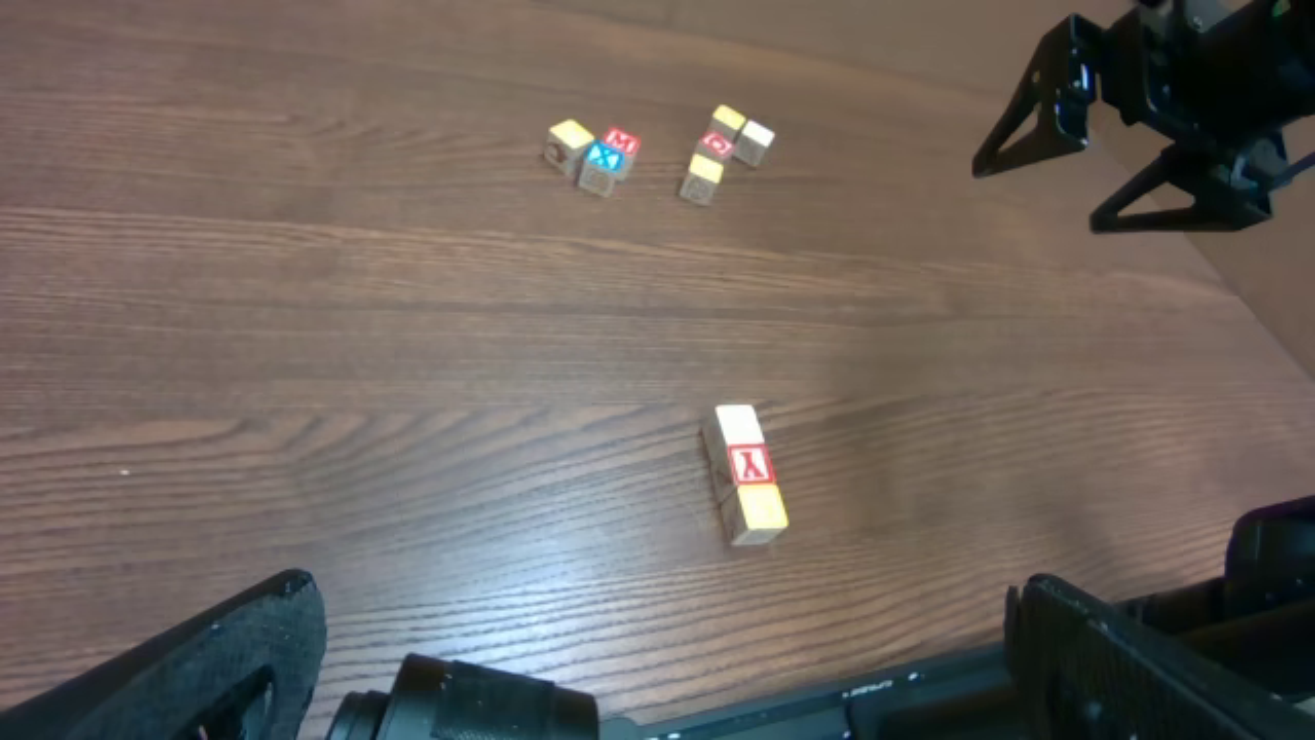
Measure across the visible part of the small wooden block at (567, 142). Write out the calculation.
True span ≈ 4.3 cm
Endpoints: (557, 167), (577, 122)
Apparent span = √((577 - 557)² + (167 - 122)²) = 49 px
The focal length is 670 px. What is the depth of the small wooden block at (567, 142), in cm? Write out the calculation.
Distance from the camera = focal length · true span / apparent span = 670 · 4.3 / 49 = 58.8 cm
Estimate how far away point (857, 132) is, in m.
0.815
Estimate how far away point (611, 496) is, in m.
0.436
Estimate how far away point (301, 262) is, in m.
0.460
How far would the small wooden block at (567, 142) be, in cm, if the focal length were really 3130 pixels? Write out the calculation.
Distance from the camera = focal length · true span / apparent span = 3130 · 4.3 / 49 = 274.7 cm
